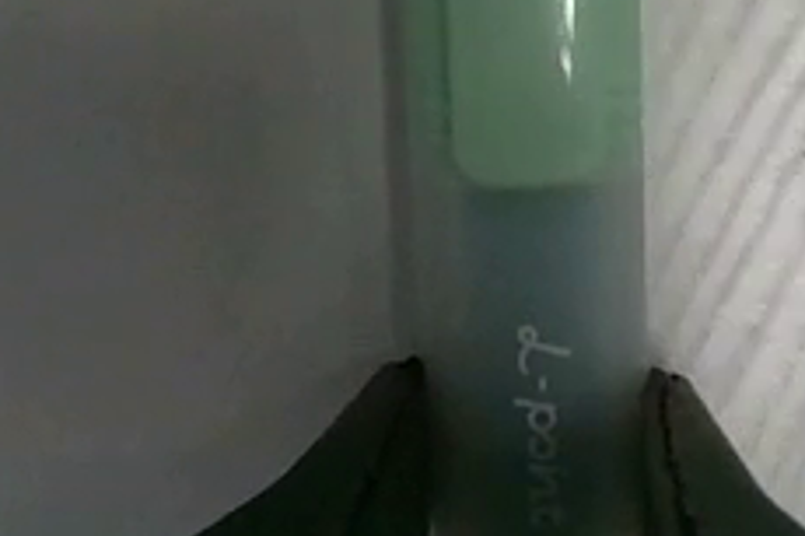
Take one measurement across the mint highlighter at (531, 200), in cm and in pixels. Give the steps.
Real size ≈ 2.4 cm
Edge pixels: (410, 206), (641, 196)
Apparent size = √((641 - 410)² + (206 - 196)²) = 231 px
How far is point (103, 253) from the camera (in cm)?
14.7
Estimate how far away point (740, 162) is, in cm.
14.8
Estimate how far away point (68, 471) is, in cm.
15.1
